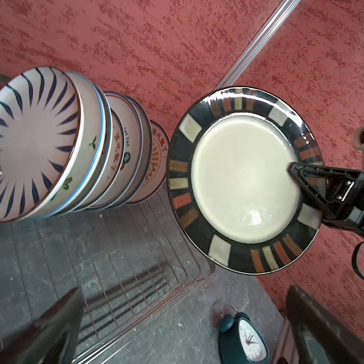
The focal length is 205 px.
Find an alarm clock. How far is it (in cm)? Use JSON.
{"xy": [249, 342], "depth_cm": 39.7}
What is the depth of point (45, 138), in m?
0.268
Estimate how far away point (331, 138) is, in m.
0.631
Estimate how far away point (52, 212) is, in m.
0.255
